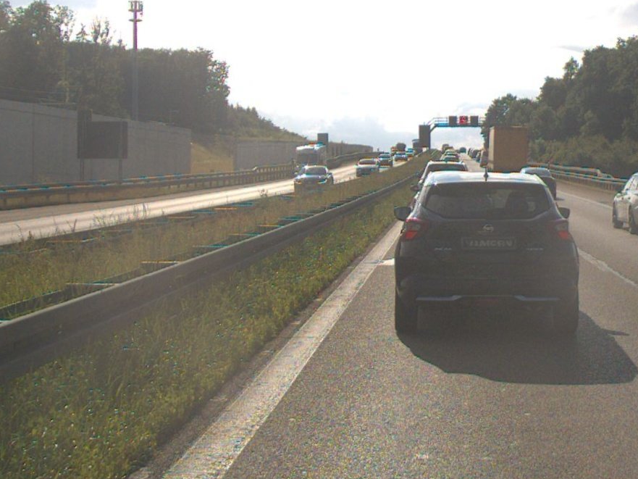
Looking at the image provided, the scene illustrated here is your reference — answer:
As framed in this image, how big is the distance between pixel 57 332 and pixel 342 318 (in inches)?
214

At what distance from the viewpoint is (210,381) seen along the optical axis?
7.98m

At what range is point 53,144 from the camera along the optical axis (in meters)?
74.3

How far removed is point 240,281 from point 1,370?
6.31 meters

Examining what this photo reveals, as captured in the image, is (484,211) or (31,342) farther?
(484,211)

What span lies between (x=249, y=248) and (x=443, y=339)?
2.91 meters

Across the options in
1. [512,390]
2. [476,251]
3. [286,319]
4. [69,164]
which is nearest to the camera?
[512,390]

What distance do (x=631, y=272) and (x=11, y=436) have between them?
12935 mm

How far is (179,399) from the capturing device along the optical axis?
24.3 ft

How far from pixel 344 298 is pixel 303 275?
0.89 meters

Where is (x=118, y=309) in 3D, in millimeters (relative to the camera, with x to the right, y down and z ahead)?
(-1322, 436, 8097)

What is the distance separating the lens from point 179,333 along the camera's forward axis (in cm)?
841

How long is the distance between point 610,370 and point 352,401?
2.23 m

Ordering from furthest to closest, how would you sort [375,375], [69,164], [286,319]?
[69,164]
[286,319]
[375,375]

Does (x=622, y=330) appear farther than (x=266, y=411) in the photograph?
Yes

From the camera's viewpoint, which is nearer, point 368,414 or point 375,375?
point 368,414

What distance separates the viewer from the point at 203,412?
24.8 feet

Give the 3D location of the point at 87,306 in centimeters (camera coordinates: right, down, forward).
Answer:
(-135, 37, 721)

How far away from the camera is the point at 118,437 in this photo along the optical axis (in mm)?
6110

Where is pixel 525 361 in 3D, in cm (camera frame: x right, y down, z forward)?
(164, 93, 929)

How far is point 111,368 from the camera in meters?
7.62

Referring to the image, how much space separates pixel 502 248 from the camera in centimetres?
1042

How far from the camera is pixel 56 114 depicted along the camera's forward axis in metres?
74.9
